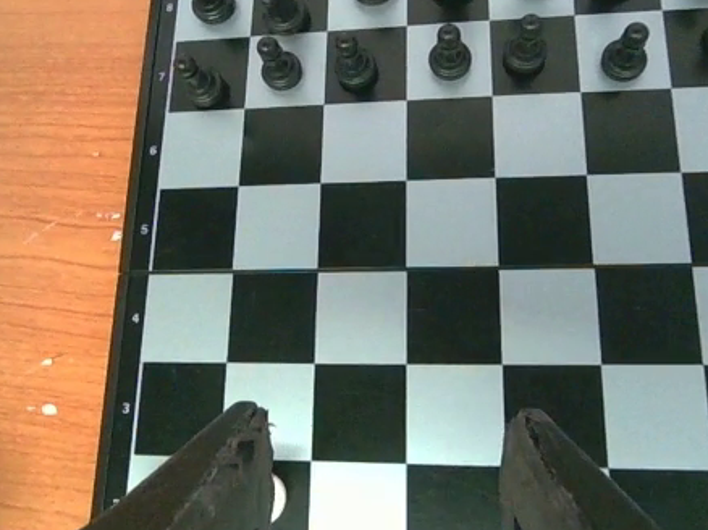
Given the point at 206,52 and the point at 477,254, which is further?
the point at 206,52

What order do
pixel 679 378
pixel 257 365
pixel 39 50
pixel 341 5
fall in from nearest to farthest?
pixel 679 378, pixel 257 365, pixel 341 5, pixel 39 50

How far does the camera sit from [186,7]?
258 millimetres

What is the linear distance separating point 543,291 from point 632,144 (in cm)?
6.1

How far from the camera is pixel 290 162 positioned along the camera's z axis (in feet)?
0.775

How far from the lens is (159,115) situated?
0.823 ft

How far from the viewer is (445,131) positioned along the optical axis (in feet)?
0.745

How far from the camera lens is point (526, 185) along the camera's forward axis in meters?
0.218

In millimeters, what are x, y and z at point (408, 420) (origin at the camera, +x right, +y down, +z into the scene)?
(18, 51, 211)

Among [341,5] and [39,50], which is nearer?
[341,5]

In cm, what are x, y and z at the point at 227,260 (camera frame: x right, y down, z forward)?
(-4.6, -0.2, 23.3)

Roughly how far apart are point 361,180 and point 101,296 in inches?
4.55

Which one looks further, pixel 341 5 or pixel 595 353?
pixel 341 5

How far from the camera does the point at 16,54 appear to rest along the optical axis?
28.8 centimetres

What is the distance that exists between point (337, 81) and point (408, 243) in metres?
0.070

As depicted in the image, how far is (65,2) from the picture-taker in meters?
0.289

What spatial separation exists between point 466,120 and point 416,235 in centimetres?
4.6

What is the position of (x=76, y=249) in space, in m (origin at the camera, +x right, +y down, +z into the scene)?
(-0.113, -0.007, 0.264)

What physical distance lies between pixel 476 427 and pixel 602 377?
4.4 cm

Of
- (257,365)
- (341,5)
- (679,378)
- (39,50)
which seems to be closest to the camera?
(679,378)

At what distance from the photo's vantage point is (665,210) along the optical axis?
0.683ft

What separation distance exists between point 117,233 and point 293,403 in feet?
0.346

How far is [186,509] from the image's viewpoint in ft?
0.210
